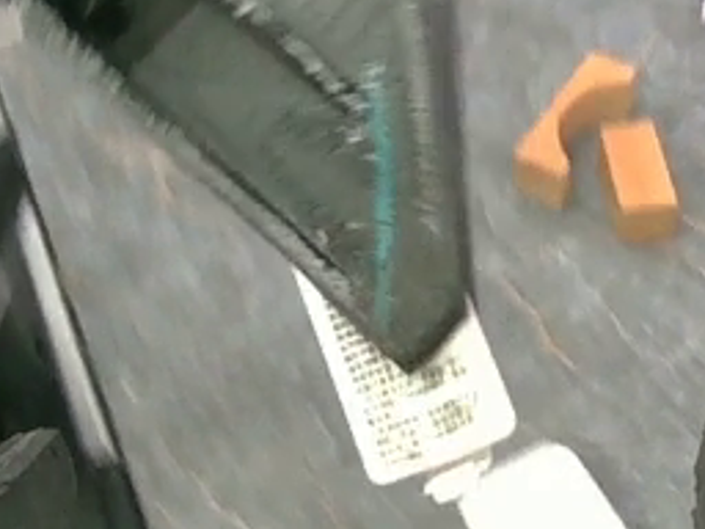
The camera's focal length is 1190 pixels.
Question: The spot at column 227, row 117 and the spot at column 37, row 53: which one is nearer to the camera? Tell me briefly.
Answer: Should be the spot at column 227, row 117.

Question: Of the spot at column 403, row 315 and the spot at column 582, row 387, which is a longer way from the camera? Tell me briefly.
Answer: The spot at column 582, row 387 is further.

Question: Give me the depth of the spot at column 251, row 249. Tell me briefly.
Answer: I'd estimate 549 millimeters.

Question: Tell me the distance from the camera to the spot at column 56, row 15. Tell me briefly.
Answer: About 183 millimeters from the camera.

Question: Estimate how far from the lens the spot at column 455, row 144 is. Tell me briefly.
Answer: Maybe 180 millimeters.

